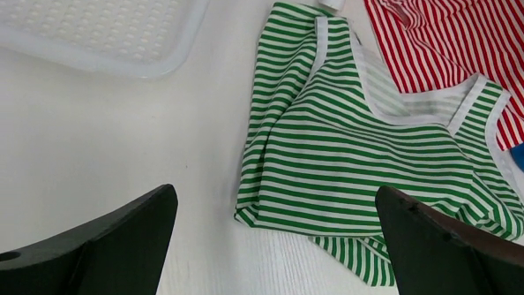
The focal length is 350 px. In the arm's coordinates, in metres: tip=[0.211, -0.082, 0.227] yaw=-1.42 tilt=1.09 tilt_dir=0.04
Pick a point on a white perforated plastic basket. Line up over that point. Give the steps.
White perforated plastic basket: pixel (107, 3)
Spot straight below the gripper: (238, 211)
Gap right in the image ≈ -0.150 m
Gap up in the image ≈ 0.219 m
Image right, in the arm's axes = (cos(yaw), sin(yaw)) = (cos(-1.42), sin(-1.42)) = (0.150, -0.989)
Image up, in the arm's axes = (-sin(yaw), cos(yaw)) = (0.989, 0.150)
Move = gap right × image right + gap up × image up = -0.150 × (0.150, -0.989) + 0.219 × (0.989, 0.150) = (0.194, 0.181) m
Goal = tip + move = (0.211, -0.082) + (0.194, 0.181) = (0.405, 0.099) m
Length of the move = √(0.194² + 0.181²) = 0.265 m
Lined up before moving (within 0.02 m)? 0.265 ≥ 0.02, so no
